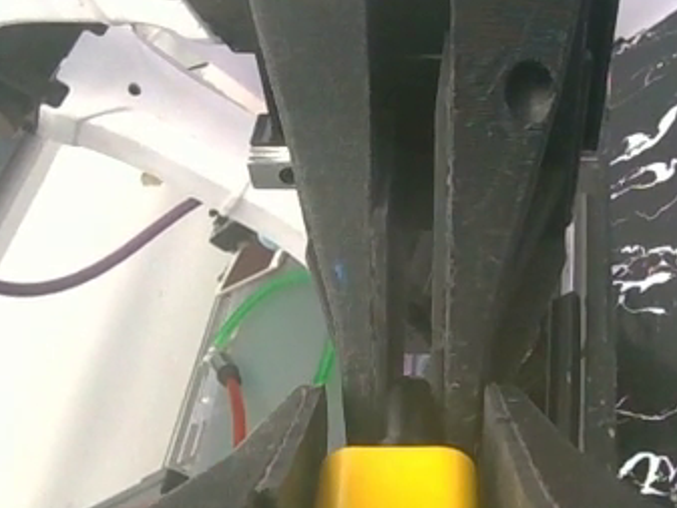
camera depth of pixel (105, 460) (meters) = 1.162
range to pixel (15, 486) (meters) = 1.459
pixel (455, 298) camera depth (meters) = 0.142
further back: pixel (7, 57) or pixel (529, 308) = pixel (7, 57)
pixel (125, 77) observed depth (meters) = 0.472
